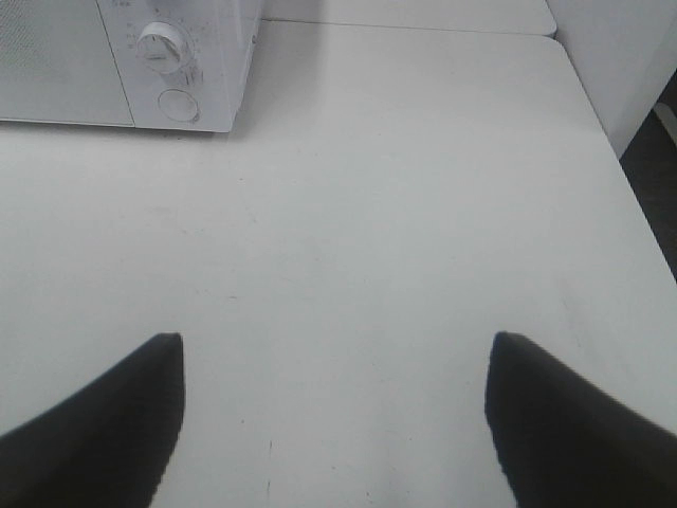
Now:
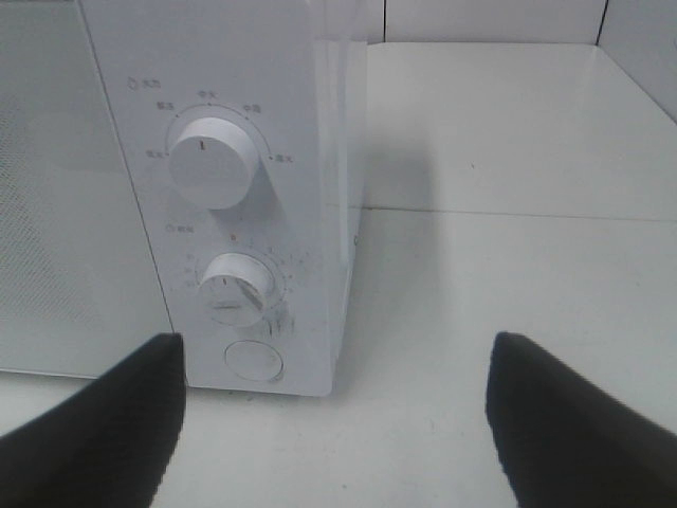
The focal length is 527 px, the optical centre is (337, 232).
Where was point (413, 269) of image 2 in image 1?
[297, 63]
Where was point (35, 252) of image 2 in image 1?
[21, 22]
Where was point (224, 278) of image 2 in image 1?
[153, 36]
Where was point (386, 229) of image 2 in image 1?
[280, 34]
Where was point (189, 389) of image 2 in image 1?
[136, 130]
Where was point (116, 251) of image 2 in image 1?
[78, 20]
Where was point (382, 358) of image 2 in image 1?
[269, 116]
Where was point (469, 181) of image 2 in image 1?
out of view
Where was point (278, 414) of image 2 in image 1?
[198, 146]
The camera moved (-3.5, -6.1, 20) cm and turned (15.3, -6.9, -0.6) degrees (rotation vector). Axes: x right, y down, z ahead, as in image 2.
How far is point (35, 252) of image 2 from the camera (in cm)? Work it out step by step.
Same point in image 1: (21, 22)
Lens distortion: small
Without the rotation = (21, 22) rotated by (-15.3, 6.9, 0.6) degrees = (120, 178)
Shift in x = 120 - 35 = 85 px
Pixels from centre = 120 - 337 = -217 px
Depth = (focal length × move right - pixels from centre × move ahead) / shift = (527 × (-3.5) - (-217) × 20) / 85 = (-1844.5 - (-4340)) / 85 = 2495.5 / 85 = 29.4 cm
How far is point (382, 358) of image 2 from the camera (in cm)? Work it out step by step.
Same point in image 1: (269, 116)
Lens distortion: small
Without the rotation = (269, 116) rotated by (-15.3, 6.9, 0.6) degrees = (334, 259)
Shift in y = 259 - 358 = -99 px
Pixels from centre = 259 - 232 = 27 px
Depth = (focal length × move down - pixels from centre × move ahead) / shift = (527 × (-6.1) - 27 × 20) / (-99) = (-3214.7 - 540) / (-99) = -3754.7 / (-99) = 37.9 cm
